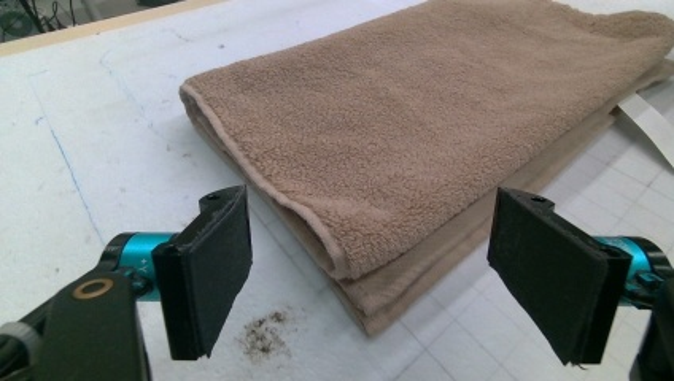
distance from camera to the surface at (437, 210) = 16.0 centimetres
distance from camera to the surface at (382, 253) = 14.5 centimetres
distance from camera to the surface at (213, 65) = 28.8 centimetres
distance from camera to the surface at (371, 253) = 14.2 centimetres
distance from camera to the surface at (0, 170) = 20.4 centimetres
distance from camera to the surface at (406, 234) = 15.0 centimetres
